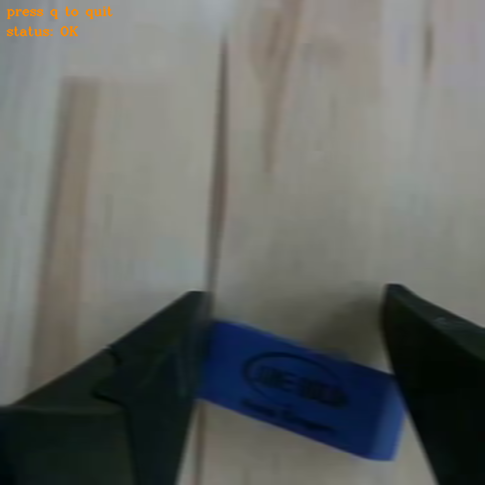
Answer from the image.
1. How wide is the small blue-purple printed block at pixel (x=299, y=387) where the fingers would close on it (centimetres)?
1.7 cm
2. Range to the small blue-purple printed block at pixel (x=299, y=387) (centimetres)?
9.6 cm
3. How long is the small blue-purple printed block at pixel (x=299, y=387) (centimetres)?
4.5 cm
